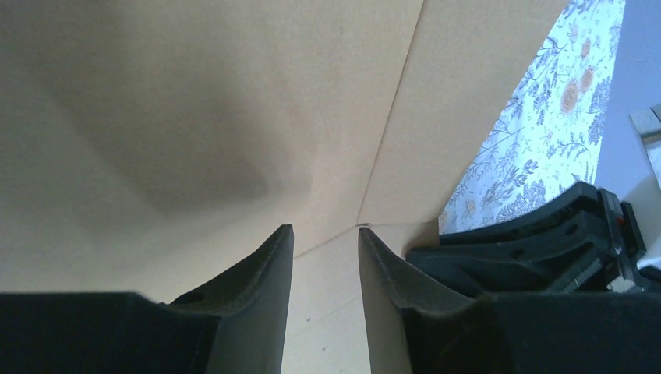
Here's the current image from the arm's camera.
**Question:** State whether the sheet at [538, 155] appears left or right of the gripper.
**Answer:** right

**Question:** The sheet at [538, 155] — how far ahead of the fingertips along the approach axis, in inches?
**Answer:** 7.5

